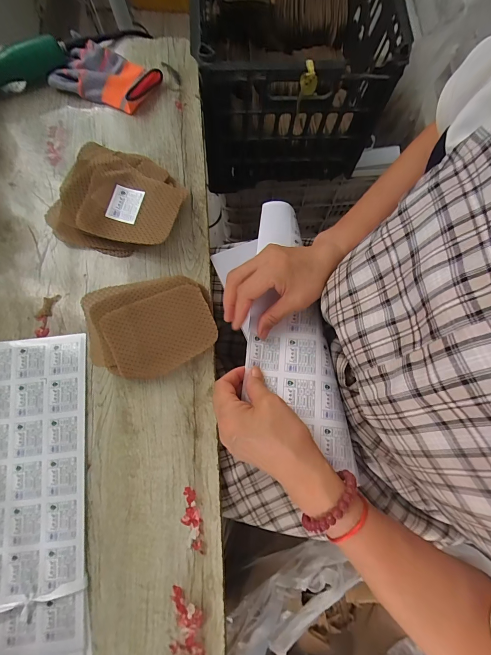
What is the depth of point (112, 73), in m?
0.430
